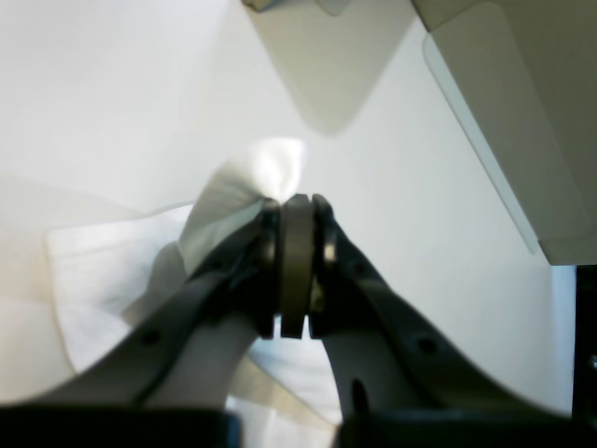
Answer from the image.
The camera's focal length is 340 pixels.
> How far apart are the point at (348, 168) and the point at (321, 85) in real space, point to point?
Roughly 3.9 in.
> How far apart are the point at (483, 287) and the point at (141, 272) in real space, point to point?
Roughly 21.7 in.
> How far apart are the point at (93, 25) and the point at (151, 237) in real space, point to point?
Roughly 6.1 in.
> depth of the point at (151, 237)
That's 9.3 in.
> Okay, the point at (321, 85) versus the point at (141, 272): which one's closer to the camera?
The point at (141, 272) sits closer.
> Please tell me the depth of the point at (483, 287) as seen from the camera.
Estimated at 22.6 in.
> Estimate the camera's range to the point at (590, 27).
I'd estimate 19.4 in.
